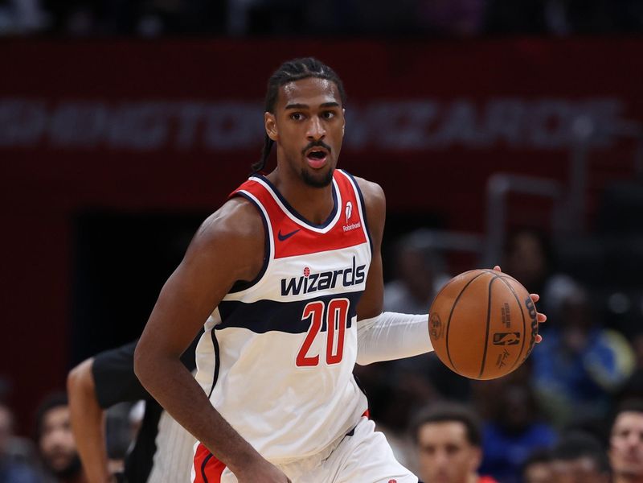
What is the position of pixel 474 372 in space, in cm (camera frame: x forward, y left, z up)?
(895, -54, -46)

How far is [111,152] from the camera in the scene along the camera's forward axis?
25391mm

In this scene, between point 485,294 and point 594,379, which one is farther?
point 594,379

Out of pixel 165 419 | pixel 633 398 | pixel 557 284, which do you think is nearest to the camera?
pixel 165 419

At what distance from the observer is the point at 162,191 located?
25.2 metres

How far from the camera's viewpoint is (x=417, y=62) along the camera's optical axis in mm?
23234

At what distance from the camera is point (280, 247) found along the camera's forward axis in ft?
28.2

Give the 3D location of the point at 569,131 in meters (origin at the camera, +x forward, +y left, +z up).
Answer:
(22.69, -2.22, 0.98)

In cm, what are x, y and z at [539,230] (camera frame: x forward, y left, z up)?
(2202, -190, 9)

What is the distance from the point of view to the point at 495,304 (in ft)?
29.1

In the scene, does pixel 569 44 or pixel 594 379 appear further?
pixel 569 44

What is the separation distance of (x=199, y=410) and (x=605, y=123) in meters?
14.6

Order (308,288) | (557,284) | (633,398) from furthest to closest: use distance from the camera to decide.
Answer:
(557,284) → (633,398) → (308,288)

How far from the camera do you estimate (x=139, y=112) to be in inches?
984

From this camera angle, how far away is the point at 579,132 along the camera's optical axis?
2177 centimetres

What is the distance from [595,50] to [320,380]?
1387cm

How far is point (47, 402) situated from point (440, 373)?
18.3 feet

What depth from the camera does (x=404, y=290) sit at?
2072 cm

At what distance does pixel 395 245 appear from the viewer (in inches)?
1006

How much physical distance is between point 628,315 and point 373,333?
10.9m

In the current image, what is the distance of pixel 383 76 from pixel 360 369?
4.89m

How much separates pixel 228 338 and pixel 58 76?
659 inches

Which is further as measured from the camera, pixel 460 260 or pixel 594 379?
pixel 460 260
